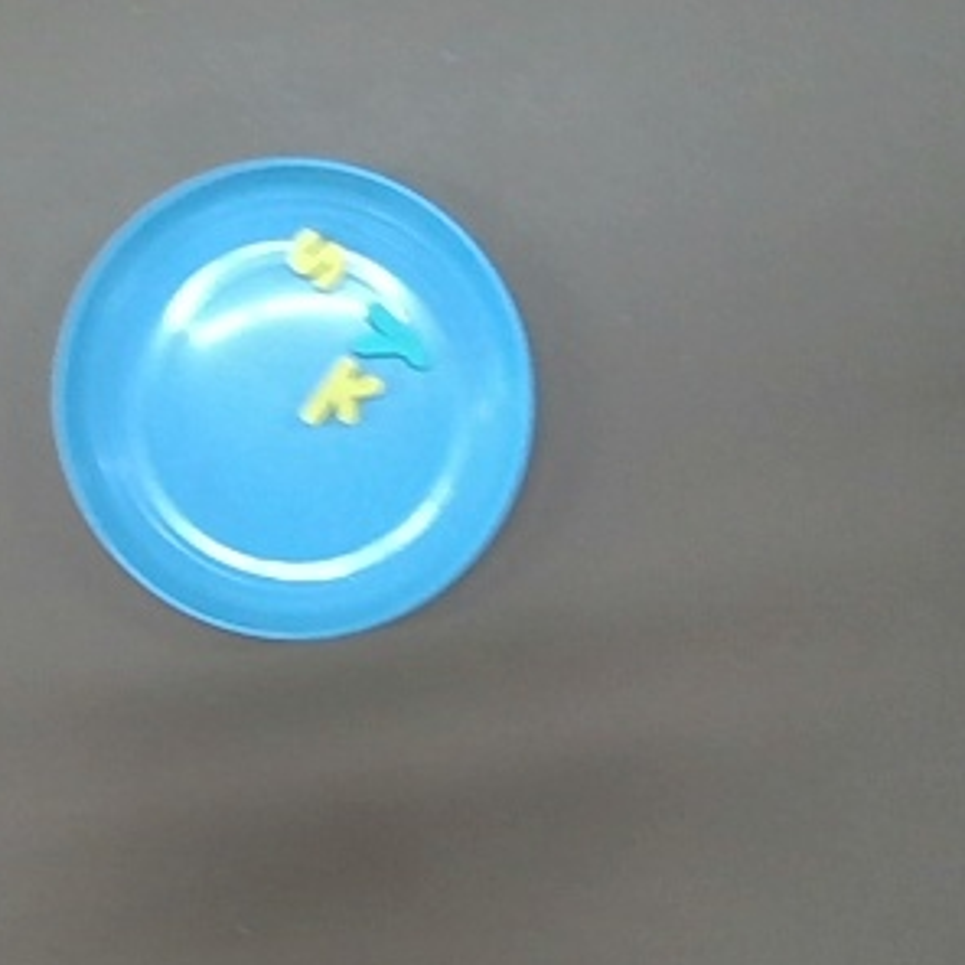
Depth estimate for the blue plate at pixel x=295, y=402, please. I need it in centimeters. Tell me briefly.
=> In this image, the depth of the blue plate at pixel x=295, y=402 is roughly 53.7 centimeters.
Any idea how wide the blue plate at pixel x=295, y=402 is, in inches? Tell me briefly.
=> The blue plate at pixel x=295, y=402 has a width of 7.8 inches.
